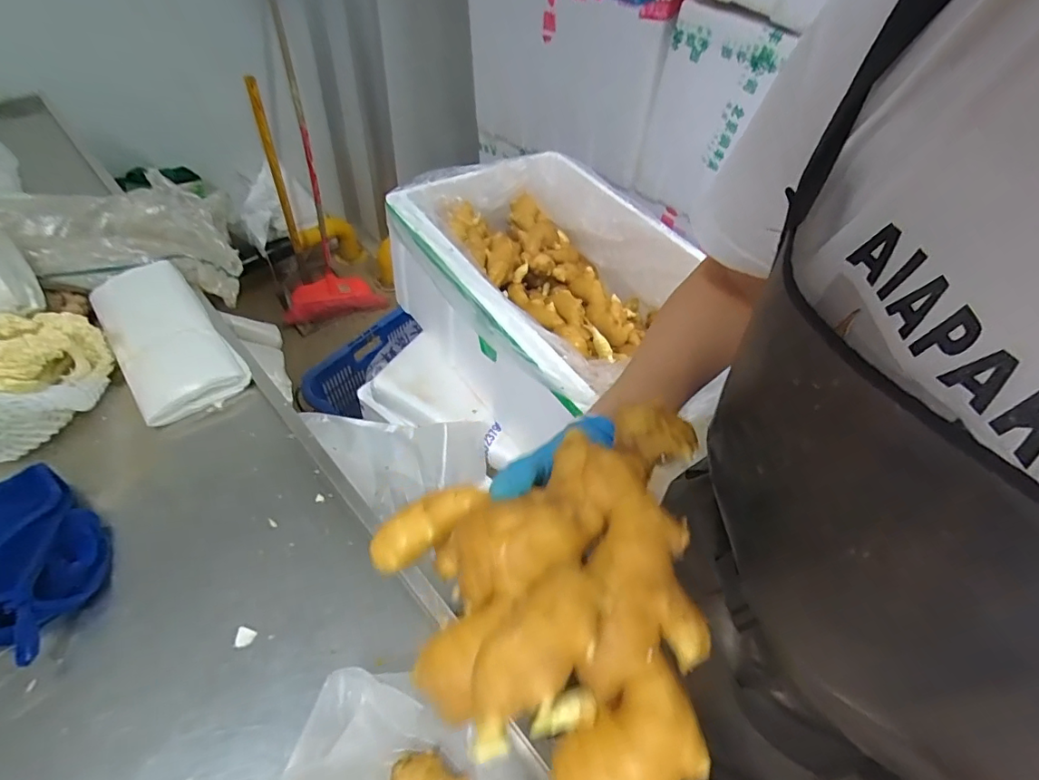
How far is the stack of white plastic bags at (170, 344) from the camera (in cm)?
73.0
